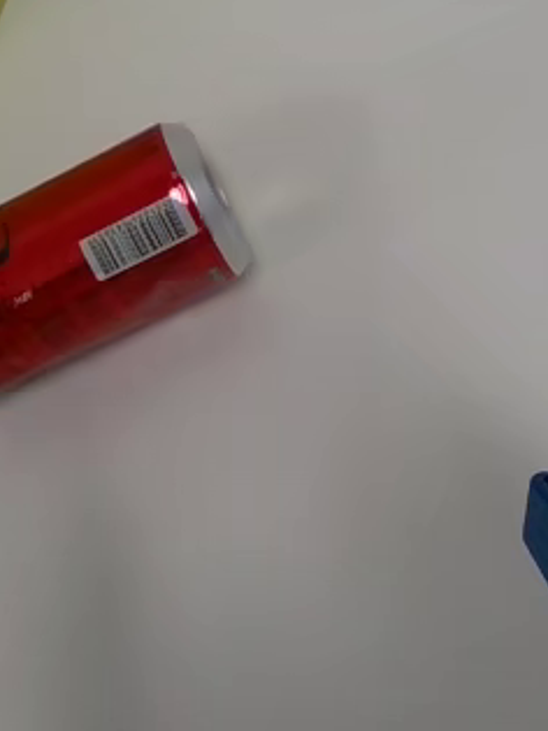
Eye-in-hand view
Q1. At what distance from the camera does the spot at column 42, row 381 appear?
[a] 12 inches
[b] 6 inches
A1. [a] 12 inches

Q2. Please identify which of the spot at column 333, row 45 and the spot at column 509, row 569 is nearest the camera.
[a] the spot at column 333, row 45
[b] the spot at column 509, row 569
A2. [b] the spot at column 509, row 569

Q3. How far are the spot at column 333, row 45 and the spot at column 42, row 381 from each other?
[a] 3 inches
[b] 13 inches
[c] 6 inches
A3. [c] 6 inches

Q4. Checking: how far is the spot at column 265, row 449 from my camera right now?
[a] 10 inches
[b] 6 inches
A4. [a] 10 inches

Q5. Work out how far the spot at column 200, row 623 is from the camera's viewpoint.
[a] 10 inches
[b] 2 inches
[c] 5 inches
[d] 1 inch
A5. [a] 10 inches

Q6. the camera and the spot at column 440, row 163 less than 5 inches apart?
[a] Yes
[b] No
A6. [b] No

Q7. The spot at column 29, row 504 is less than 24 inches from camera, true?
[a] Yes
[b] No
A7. [a] Yes

